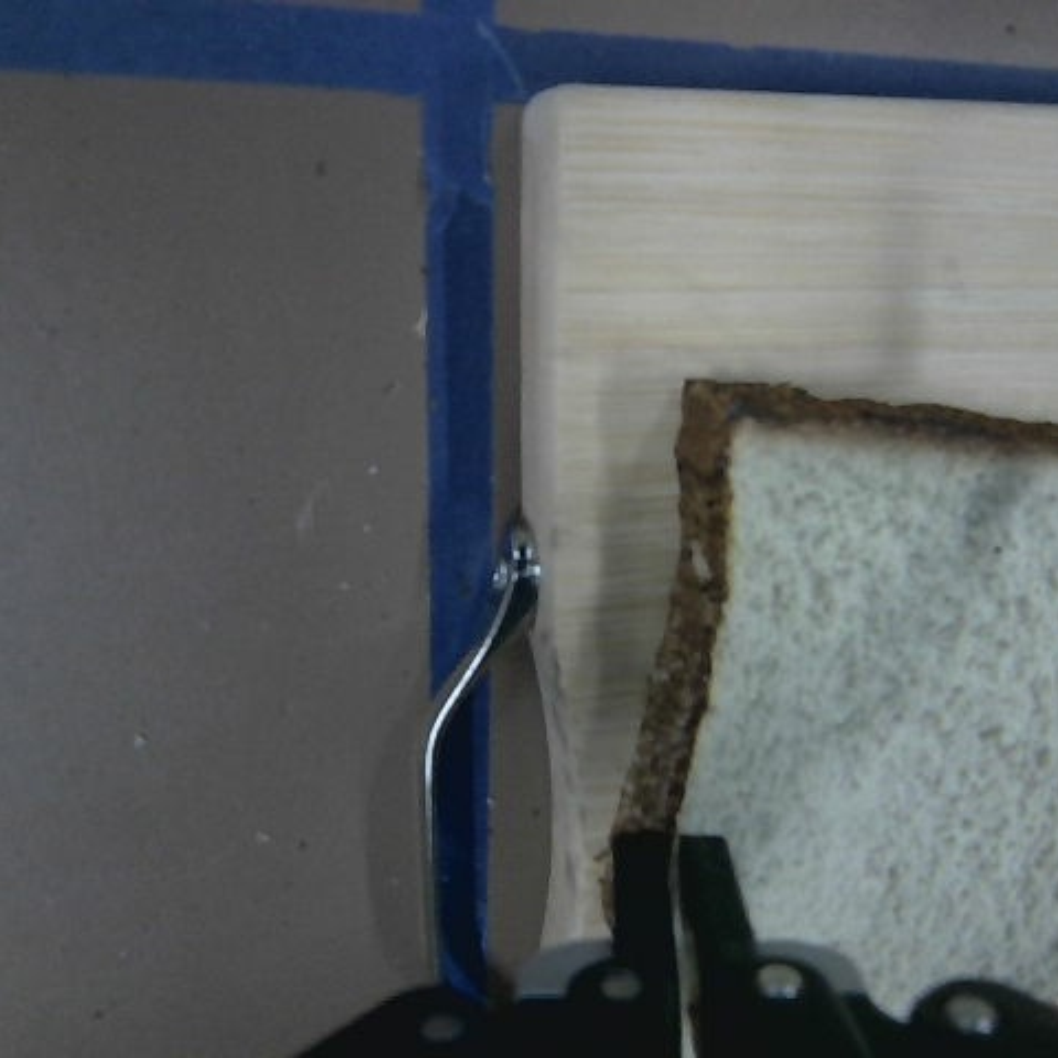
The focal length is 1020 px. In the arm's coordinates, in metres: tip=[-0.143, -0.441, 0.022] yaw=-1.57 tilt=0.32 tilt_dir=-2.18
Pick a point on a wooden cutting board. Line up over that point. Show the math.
Wooden cutting board: at (1030, 263)
Going straight down, the gripper lands at: (623, 811)
Gap right in the image ≈ 0.060 m
Gap up in the image ≈ 0.097 m
Image right, in the arm's axes = (cos(yaw), sin(yaw)) = (cos(-1.57), sin(-1.57)) = (0.001, -1.000)
Image up, in the arm's axes = (-sin(yaw), cos(yaw)) = (1.000, 0.001)
Move = gap right × image right + gap up × image up = 0.060 × (0.001, -1.000) + 0.097 × (1.000, 0.001) = (0.097, -0.060) m
Goal = tip + move = (-0.143, -0.441) + (0.097, -0.060) = (-0.046, -0.501) m
Length of the move = √(0.097² + (-0.060)²) = 0.114 m
Already lined up (within 0.02 m)? 0.114 ≥ 0.02, so no
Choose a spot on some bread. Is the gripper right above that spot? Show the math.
Bread: at (957, 629)
Going straight down, the gripper lands at: (623, 811)
Gap right in the image ≈ 0.041 m
Gap up in the image ≈ 0.045 m
Image right, in the arm's axes = (cos(yaw), sin(yaw)) = (cos(-1.57), sin(-1.57)) = (0.001, -1.000)
Image up, in the arm's axes = (-sin(yaw), cos(yaw)) = (1.000, 0.001)
Move = gap right × image right + gap up × image up = 0.041 × (0.001, -1.000) + 0.045 × (1.000, 0.001) = (0.045, -0.041) m
Goal = tip + move = (-0.143, -0.441) + (0.045, -0.041) = (-0.098, -0.482) m
Length of the move = √(0.045² + (-0.041)²) = 0.061 m
Lined up (within 0.02 m)? 0.061 ≥ 0.02, so no
